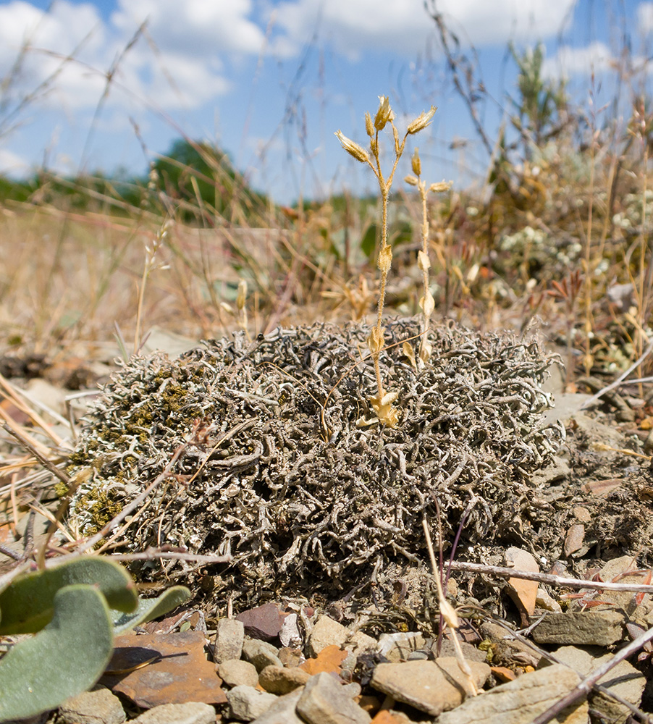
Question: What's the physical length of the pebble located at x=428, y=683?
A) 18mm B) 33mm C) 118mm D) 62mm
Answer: A)

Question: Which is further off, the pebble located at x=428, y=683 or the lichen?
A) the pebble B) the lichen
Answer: B)

